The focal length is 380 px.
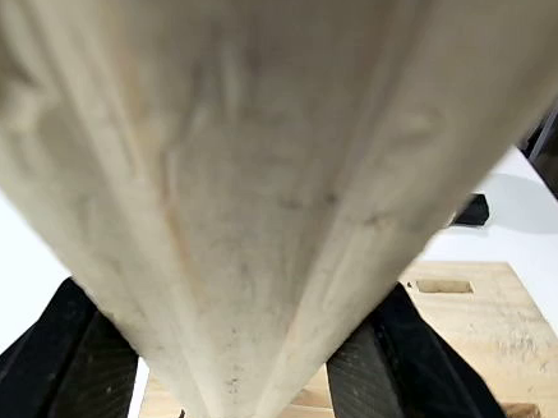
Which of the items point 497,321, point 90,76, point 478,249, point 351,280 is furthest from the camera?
point 478,249

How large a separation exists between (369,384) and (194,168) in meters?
0.05

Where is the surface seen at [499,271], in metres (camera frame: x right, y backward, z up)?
(0.158, -0.295, -0.046)

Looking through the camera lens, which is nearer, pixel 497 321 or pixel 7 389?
pixel 7 389

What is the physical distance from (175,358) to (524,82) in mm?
69

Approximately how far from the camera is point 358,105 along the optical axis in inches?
1.58

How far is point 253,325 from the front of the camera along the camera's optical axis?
61 mm

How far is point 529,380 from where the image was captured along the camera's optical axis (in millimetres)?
229

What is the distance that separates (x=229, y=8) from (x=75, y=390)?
0.06 meters

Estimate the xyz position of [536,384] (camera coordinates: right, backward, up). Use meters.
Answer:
(0.143, -0.227, -0.098)

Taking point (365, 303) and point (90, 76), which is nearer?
point (90, 76)

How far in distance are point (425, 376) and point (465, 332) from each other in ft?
0.72

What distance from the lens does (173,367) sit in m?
0.08

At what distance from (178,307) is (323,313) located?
0.02 meters

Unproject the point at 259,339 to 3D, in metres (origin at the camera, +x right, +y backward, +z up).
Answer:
(-0.003, -0.065, -0.022)

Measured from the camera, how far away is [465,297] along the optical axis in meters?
0.28

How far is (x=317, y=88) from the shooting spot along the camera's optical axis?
0.127 ft

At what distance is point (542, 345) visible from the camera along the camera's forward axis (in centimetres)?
24.6

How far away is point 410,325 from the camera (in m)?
0.07

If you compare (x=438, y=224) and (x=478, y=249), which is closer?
(x=438, y=224)

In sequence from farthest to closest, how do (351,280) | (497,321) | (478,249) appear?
1. (478,249)
2. (497,321)
3. (351,280)

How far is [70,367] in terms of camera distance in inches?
2.22

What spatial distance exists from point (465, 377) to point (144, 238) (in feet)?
0.17
